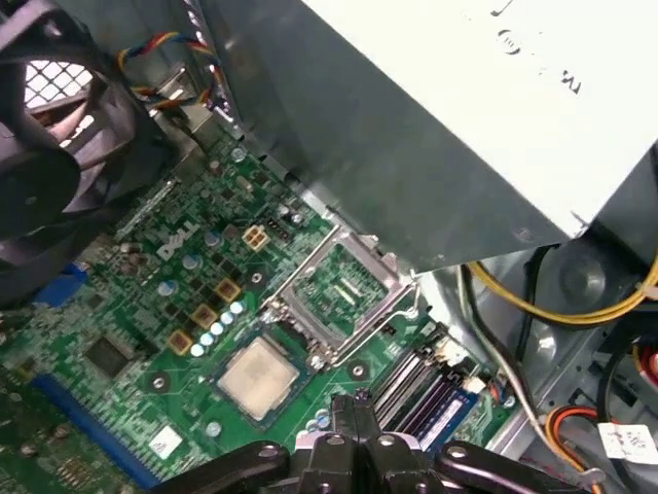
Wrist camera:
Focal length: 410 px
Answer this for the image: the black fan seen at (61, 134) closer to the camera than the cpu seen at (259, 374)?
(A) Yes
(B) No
A
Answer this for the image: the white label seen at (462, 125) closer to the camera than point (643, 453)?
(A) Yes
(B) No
A
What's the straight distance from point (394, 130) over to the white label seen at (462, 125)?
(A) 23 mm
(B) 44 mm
A
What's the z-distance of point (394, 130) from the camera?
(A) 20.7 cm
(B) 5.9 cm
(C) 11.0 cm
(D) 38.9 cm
C
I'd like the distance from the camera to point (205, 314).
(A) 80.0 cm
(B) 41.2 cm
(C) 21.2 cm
C
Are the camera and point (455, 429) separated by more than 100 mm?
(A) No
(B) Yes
B
